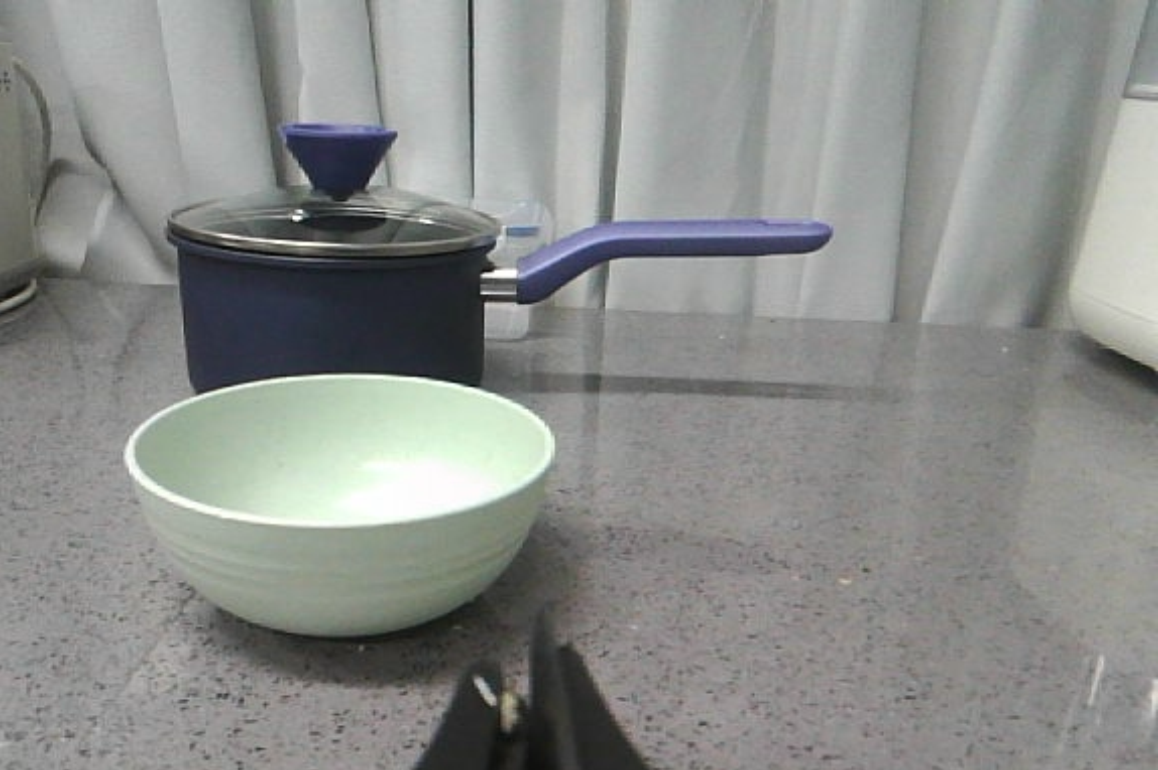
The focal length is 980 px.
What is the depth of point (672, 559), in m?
0.359
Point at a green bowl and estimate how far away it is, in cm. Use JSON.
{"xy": [335, 504], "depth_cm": 36.9}
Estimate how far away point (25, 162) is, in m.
0.659
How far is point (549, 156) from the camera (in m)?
0.730
